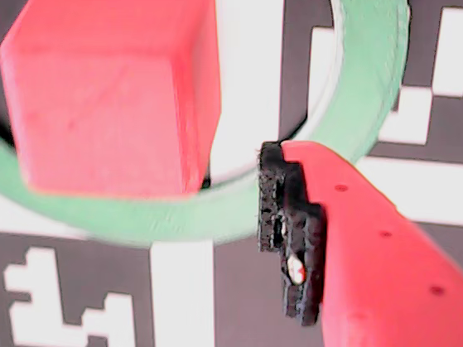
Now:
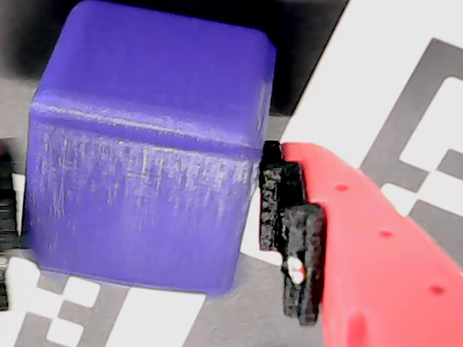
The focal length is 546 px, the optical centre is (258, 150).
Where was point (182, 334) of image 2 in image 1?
out of view
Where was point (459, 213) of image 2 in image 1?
out of view
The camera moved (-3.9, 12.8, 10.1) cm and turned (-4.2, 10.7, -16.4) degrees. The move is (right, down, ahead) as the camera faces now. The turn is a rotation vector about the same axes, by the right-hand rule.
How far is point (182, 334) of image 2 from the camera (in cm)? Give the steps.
In image 1: out of view, so can't triangulate
Depth by eye ~ 8.5 cm
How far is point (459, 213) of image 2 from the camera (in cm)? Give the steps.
In image 1: out of view, so can't triangulate
Depth by eye ~ 7.2 cm
